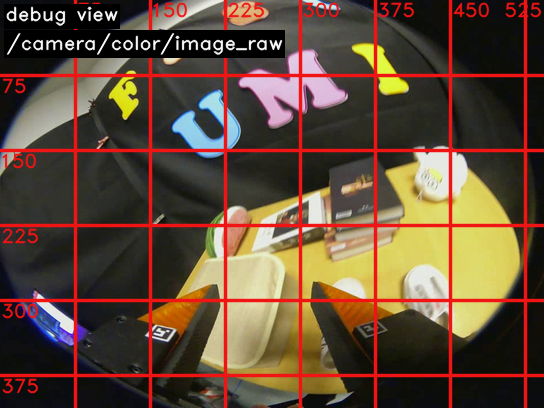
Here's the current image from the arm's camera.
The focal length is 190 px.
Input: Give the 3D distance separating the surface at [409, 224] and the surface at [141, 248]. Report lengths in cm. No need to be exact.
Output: Around 125 centimeters, point to point.
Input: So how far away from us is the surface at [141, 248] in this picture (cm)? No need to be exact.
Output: Its depth is about 87 centimeters.
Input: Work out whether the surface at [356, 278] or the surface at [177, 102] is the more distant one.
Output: The surface at [177, 102] is deeper.
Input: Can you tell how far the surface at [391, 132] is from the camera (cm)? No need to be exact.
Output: Roughly 60 centimeters.
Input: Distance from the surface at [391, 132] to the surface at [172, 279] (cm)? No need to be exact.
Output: Estimated: 145 centimeters.
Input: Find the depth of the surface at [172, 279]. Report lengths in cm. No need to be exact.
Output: 94 centimeters, roughly.
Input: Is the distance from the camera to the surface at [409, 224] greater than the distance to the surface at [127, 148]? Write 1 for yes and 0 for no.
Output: 0
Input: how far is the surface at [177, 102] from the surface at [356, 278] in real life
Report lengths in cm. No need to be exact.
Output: Just about 102 centimeters.
